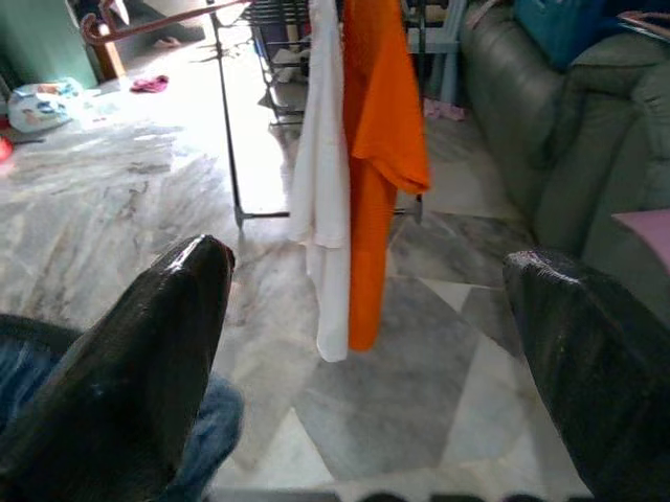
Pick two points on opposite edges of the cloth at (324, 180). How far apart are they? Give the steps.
Real size: about 8.8 cm
Edges: (293, 180), (348, 180)
Size in the image = 348 - 293 = 55 px
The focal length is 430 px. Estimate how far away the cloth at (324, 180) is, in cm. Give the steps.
Depth = focal length * real size / size in the image = 430 * 8.8 / 55 = 68.8 cm
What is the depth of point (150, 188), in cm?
152.4
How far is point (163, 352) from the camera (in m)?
0.066
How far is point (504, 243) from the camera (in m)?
1.194
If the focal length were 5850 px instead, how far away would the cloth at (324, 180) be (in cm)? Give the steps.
Depth = focal length * real size / size in the image = 5850 * 8.8 / 55 = 936.0 cm
